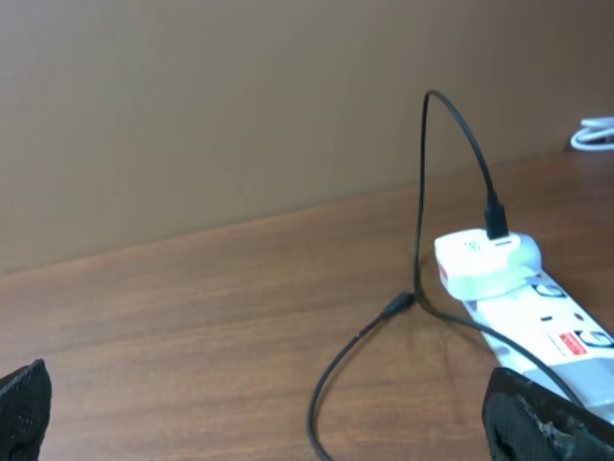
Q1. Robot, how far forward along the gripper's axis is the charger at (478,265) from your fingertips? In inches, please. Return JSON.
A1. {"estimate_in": 8.4}

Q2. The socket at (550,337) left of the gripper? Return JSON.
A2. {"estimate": false}

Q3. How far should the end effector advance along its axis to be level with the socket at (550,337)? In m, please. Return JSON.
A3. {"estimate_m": 0.162}

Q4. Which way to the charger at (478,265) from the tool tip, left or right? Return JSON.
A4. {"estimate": "right"}

